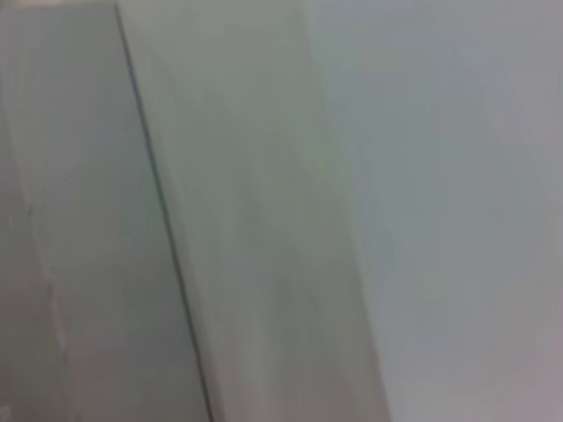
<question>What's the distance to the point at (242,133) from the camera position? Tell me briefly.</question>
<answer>In this image, the depth of the point at (242,133) is roughly 91.4cm.</answer>
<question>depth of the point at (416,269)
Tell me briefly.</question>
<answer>Along the camera's viewing axis, the point at (416,269) is 68.8cm out.</answer>
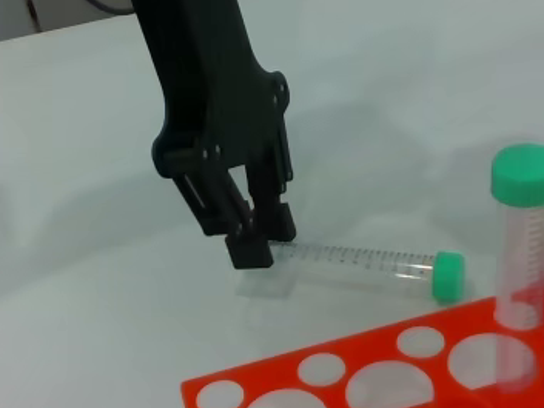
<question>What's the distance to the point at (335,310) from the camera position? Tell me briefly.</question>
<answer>In this image, the depth of the point at (335,310) is roughly 44.1cm.</answer>
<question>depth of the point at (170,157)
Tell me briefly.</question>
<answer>Along the camera's viewing axis, the point at (170,157) is 39.7cm out.</answer>
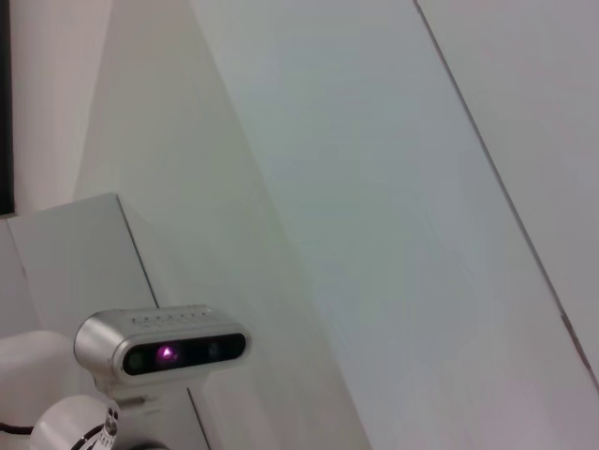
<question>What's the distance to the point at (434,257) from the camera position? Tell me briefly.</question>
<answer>In this image, the depth of the point at (434,257) is roughly 55.2cm.</answer>
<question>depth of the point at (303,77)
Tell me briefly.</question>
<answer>Along the camera's viewing axis, the point at (303,77) is 62.8cm out.</answer>
